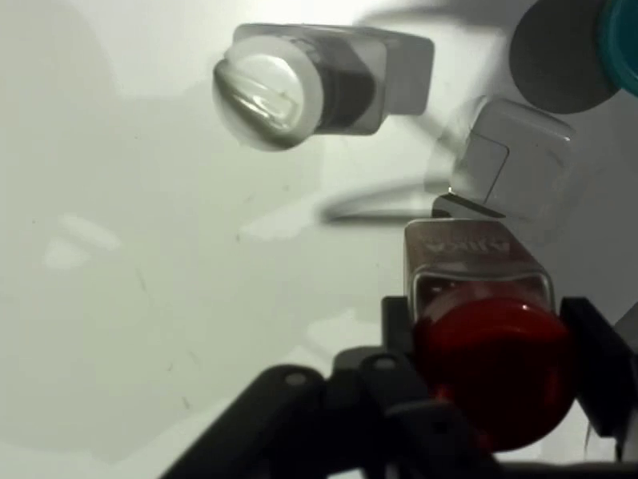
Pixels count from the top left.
distance from camera to the small white plug at pixel <517, 156>, in metres?
Answer: 0.242 metres
How long would a straight line from the spot at <630, 459> to the small white plug at pixel <517, 156> be, in metres?
Answer: 0.158 metres
The spot at <590, 5> vs the spot at <280, 222>, which is nearer the lens?
Answer: The spot at <590, 5>
Compute the depth of the spot at <302, 107> in camera coordinates. [metres]
Answer: 0.160 metres
Relative to the camera, is the spot at <110, 315> nearer than the spot at <630, 459>? (Y/N)
Answer: N
